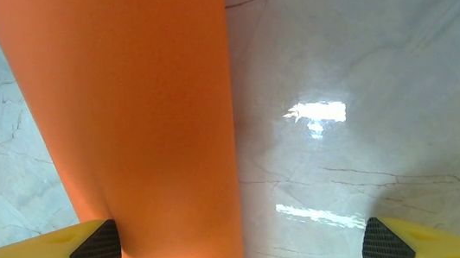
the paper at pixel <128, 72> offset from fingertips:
2.6 cm to the left, 4.6 cm up and 0.4 cm forward
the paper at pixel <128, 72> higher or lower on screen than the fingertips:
higher
